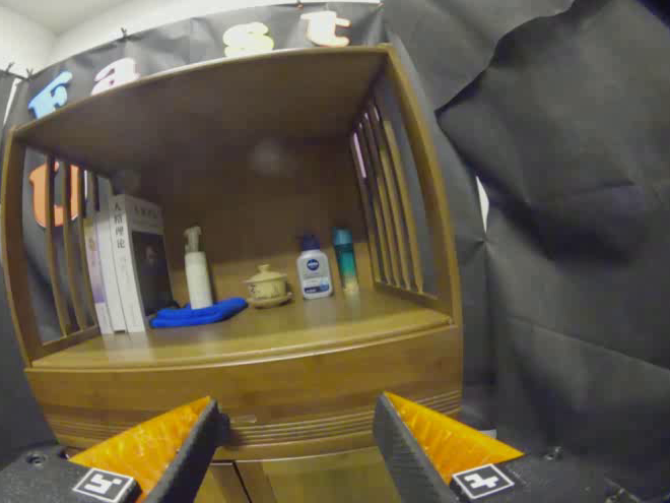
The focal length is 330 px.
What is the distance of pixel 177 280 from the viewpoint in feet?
2.025

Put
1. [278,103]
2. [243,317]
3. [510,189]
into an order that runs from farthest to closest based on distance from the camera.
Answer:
[510,189] > [243,317] > [278,103]

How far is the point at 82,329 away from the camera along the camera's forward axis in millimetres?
401

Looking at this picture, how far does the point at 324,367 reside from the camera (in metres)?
0.289

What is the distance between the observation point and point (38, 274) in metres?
0.859

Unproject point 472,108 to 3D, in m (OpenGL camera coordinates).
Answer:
(0.403, 0.470, -0.787)

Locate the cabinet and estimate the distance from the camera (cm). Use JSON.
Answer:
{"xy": [248, 379], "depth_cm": 28.0}

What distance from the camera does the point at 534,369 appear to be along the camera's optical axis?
0.634 m

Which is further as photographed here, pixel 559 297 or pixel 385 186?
pixel 559 297

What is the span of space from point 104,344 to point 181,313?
15.2 cm

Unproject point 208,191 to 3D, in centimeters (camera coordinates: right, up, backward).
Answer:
(-25.8, 14.6, -63.2)

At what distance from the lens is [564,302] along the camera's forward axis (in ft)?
1.906

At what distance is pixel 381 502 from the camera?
0.280 m

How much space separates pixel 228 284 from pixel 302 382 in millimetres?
398

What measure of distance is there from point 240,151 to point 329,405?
1.885ft

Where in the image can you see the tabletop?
[288, 327]

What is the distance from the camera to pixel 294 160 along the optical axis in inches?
25.77

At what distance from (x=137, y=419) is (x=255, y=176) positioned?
548 mm

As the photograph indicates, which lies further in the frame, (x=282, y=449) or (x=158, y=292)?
(x=158, y=292)
